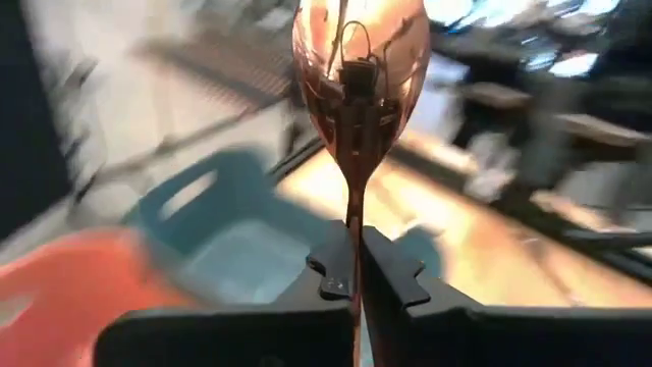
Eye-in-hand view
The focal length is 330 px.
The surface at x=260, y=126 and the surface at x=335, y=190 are 187.5 centimeters apart.
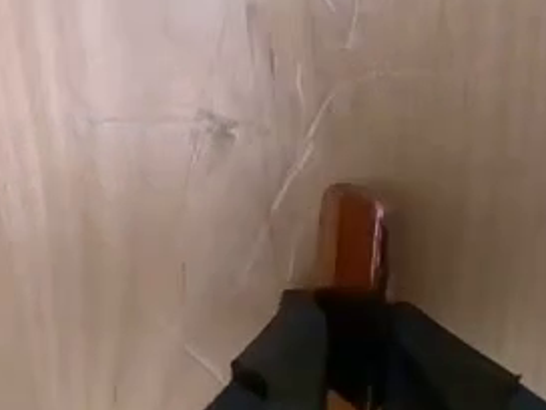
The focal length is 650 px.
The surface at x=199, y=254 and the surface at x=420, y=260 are 4.0 centimeters apart.
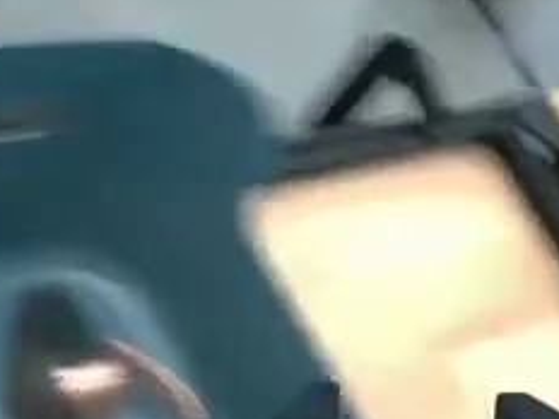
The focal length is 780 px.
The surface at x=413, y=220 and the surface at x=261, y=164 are 20.5 centimeters apart.
